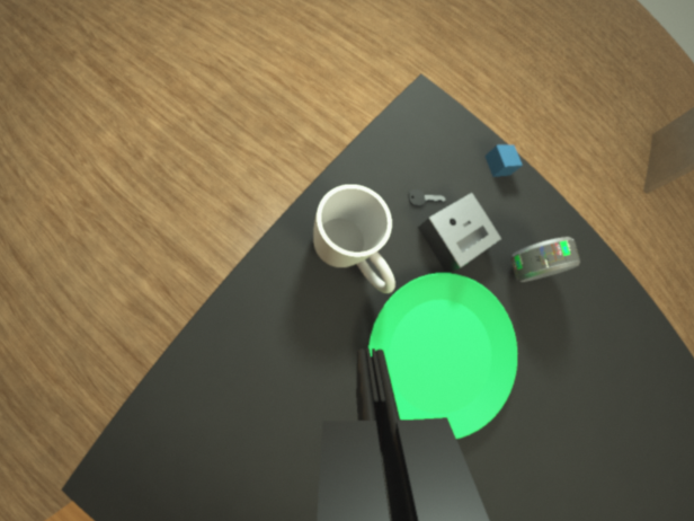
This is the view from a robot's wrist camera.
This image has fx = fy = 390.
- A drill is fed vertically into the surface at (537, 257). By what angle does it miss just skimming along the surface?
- about 35°
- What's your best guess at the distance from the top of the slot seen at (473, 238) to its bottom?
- about 1.1 cm
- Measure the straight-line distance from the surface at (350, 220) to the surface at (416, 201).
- about 8.8 cm
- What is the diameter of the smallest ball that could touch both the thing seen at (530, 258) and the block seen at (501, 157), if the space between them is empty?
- about 11.4 cm
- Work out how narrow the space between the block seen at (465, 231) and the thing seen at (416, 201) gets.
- about 1.1 cm
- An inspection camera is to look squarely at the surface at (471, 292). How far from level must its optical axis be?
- about 59°
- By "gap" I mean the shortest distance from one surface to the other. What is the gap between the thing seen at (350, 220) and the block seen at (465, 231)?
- about 6.2 cm
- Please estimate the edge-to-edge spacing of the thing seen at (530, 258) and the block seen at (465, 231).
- about 2.5 cm
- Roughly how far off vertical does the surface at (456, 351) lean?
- about 90°
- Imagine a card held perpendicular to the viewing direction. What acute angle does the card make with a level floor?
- about 19°
